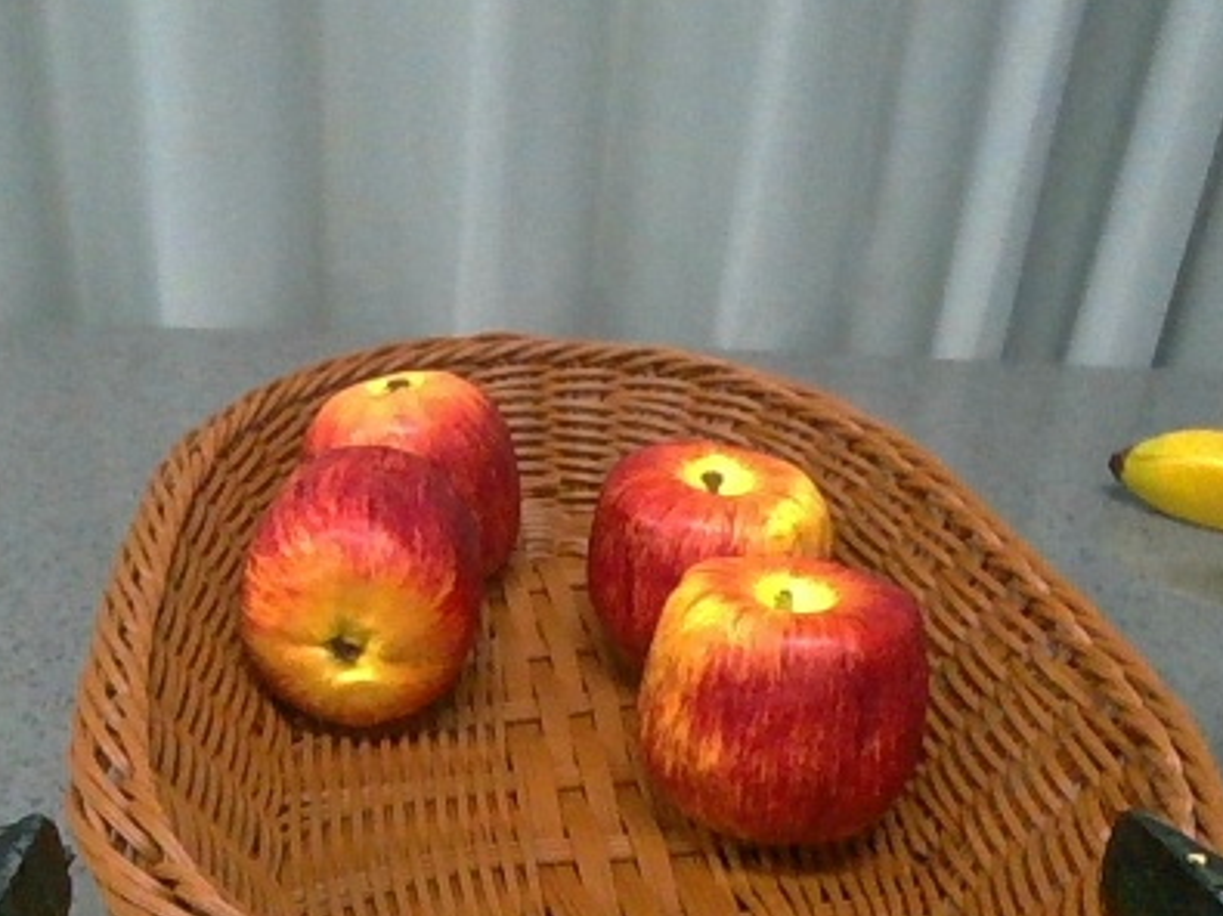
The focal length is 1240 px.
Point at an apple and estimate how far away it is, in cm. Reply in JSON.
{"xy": [787, 663], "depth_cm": 27.0}
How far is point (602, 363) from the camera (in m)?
0.455
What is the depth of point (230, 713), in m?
0.315
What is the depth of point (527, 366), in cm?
45.7
